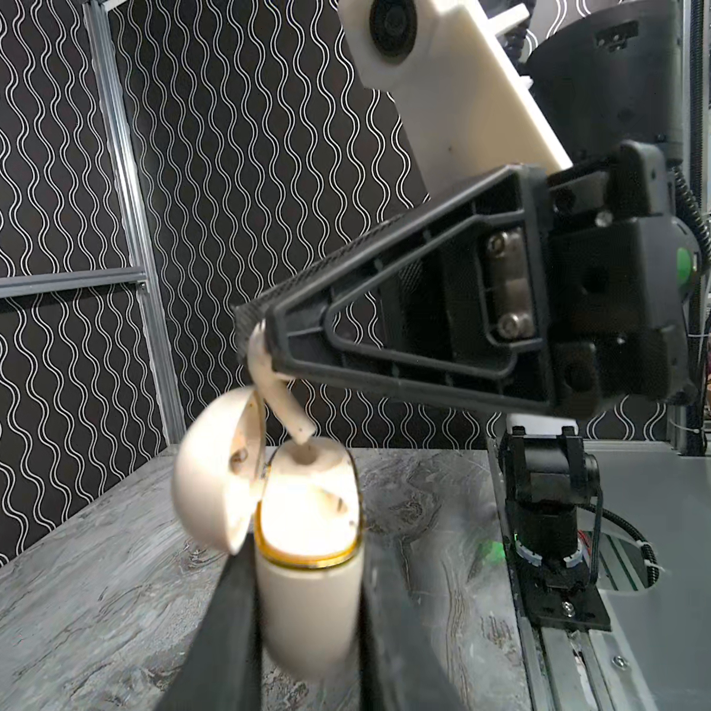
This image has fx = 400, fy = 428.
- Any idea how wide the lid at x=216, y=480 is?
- 1.8 centimeters.
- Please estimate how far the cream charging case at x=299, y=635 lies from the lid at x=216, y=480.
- 2.8 centimeters.
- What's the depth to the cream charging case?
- 6.6 centimeters.
